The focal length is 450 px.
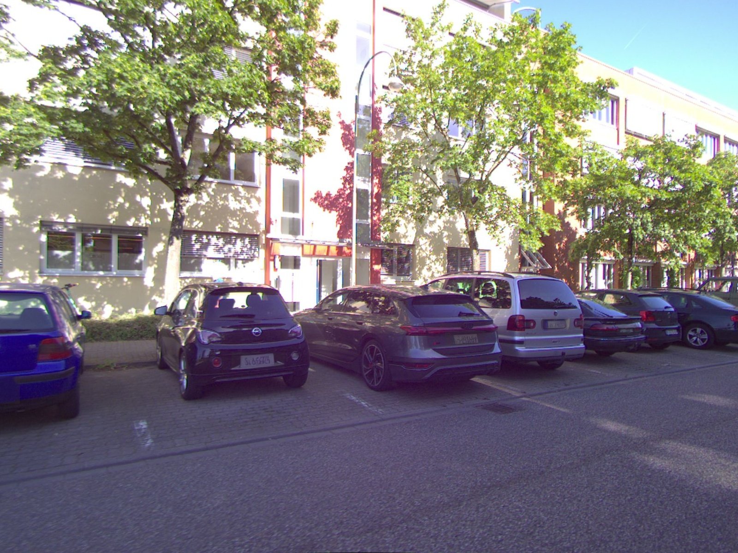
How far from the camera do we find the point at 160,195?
15.5 meters

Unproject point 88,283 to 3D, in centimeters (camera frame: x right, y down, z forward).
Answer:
(-895, 21, 1441)

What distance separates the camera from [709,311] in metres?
11.6

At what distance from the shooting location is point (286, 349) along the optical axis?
622 cm

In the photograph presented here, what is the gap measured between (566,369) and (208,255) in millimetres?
12719

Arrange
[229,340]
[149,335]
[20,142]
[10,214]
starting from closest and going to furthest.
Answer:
[229,340], [20,142], [149,335], [10,214]

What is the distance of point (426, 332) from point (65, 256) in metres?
13.3

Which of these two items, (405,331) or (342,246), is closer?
(405,331)

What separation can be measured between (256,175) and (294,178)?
4.81ft

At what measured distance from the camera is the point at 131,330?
1049 centimetres

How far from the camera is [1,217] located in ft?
43.6

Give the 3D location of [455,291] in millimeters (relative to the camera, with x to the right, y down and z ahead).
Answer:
(1324, 229, 6972)

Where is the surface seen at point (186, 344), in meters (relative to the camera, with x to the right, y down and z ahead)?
(-2.26, 0.81, 5.60)

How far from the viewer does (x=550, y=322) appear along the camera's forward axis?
24.9ft

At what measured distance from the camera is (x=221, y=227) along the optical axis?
16575 mm

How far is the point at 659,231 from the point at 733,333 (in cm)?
1017

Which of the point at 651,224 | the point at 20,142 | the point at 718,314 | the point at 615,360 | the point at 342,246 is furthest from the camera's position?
the point at 651,224

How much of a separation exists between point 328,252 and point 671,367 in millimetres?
12323

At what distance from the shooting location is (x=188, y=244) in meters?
16.1

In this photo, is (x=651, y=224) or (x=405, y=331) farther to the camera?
(x=651, y=224)

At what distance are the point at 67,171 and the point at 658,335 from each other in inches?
676

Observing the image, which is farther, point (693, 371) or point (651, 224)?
point (651, 224)

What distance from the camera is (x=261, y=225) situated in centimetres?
1733
